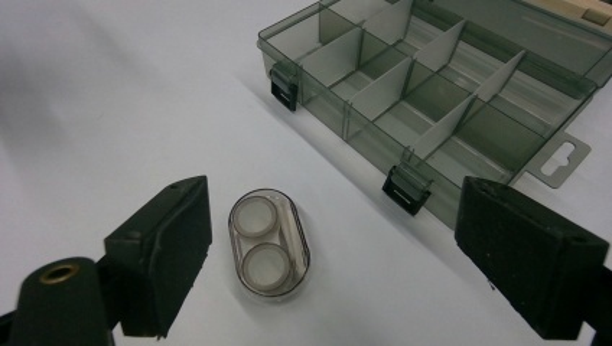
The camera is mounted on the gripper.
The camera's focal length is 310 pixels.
Let me know the depth of the point at (322, 147). Use centimeters. Number only.
Answer: 22.9
Order the point at (453, 149) and the case located at (269, 241) by distance to the camera: which is closest?
Answer: case located at (269, 241)
Next: depth of the point at (171, 43) minus depth of the point at (280, 54). Use centimeters. Number only.
Answer: 7.6
Guess how far the point at (546, 196) is from the lens. Use centimeters. Number only.
Answer: 20.3
Between the point at (280, 54) and the point at (381, 147), how far is it? Use centimeters. Number only.
Answer: 9.9
Depth check: which is nearer the camera, the point at (381, 147) or the point at (285, 287)?
Answer: point at (285, 287)
How far apart, point to point, are the case located at (269, 241) and the point at (453, 149)? Use centimeters. Number only.
Answer: 14.7
What's the distance between the point at (171, 43) and the point at (546, 196)? Use centimeters. Number only.
Answer: 33.3
